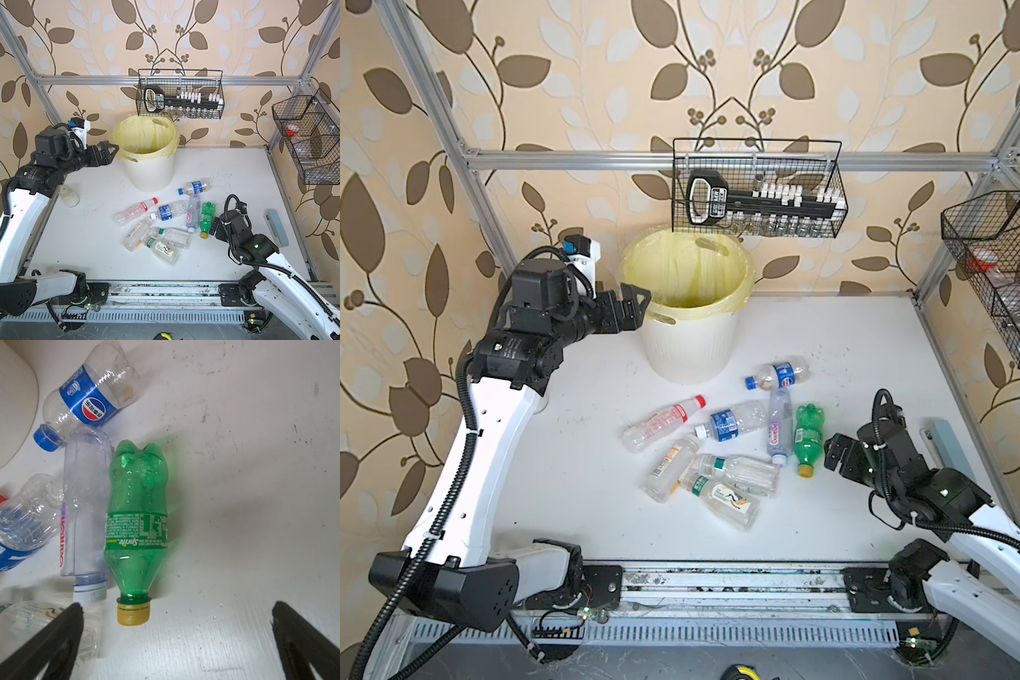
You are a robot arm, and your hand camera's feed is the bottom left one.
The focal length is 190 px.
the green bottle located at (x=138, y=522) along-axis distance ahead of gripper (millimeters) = 80
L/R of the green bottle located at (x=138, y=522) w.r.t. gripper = left
